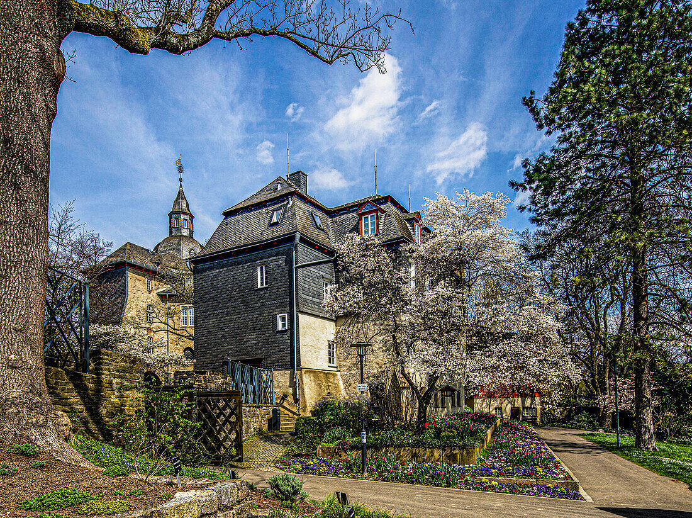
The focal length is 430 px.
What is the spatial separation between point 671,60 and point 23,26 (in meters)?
14.4

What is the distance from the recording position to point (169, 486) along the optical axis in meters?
4.93

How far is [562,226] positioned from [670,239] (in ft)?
17.6

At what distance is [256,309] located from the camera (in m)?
23.1

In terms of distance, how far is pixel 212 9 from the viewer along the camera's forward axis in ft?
26.3

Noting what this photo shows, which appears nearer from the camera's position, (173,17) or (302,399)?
(173,17)

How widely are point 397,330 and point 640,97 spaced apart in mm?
9915

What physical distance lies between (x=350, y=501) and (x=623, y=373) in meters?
19.3

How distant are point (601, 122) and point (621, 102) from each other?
2.49 feet

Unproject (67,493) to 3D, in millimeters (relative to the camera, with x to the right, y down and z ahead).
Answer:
(-2609, 2193, 4055)

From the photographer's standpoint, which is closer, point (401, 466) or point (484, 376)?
point (401, 466)

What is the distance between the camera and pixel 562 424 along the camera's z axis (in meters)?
26.7

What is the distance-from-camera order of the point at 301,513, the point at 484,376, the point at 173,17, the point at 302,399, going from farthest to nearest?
the point at 302,399 > the point at 484,376 > the point at 173,17 > the point at 301,513

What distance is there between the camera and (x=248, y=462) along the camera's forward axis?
40.1 feet

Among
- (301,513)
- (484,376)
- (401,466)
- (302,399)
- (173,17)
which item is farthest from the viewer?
(302,399)

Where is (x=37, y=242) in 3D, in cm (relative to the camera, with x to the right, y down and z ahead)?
(-422, -22, 592)

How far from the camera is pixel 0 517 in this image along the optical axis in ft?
11.4

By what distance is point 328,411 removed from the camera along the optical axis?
14.8 m

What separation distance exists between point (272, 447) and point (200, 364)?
1179 cm

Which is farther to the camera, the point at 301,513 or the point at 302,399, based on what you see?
the point at 302,399

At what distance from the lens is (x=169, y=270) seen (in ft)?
126

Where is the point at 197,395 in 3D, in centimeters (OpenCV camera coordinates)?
(-391, 359, 1138)

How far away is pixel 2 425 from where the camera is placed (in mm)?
5090
